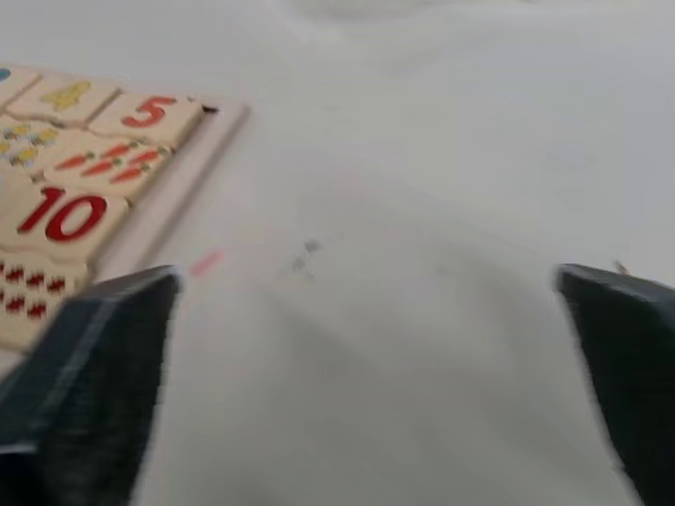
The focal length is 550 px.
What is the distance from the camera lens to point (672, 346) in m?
0.071

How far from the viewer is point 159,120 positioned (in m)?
0.204

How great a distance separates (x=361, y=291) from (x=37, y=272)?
0.091 meters

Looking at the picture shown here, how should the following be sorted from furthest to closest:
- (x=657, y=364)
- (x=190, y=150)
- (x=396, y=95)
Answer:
1. (x=396, y=95)
2. (x=190, y=150)
3. (x=657, y=364)

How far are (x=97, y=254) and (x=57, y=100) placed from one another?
3.49 inches

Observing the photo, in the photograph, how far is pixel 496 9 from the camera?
0.267 metres

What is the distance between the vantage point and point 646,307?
0.077 meters

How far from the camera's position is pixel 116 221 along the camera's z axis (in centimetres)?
16.6

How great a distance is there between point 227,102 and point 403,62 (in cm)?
7.7

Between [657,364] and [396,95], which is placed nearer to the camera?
[657,364]

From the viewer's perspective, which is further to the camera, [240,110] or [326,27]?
[326,27]

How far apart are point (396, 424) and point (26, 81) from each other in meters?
0.202

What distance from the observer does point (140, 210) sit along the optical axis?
17.2 cm

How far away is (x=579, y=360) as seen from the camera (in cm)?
13.2

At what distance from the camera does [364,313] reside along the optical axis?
149 millimetres

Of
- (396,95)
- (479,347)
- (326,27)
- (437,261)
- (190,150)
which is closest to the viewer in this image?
(479,347)

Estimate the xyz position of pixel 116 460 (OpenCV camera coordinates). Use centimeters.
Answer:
(-2.8, 2.7, 6.9)

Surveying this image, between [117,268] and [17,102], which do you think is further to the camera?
[17,102]

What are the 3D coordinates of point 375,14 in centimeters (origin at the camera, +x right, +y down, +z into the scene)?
(1.8, -11.3, 26.2)

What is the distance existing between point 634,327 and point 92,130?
0.186 metres

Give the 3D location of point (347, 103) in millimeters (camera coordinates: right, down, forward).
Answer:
(4, -58, 217)

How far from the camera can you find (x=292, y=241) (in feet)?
0.549
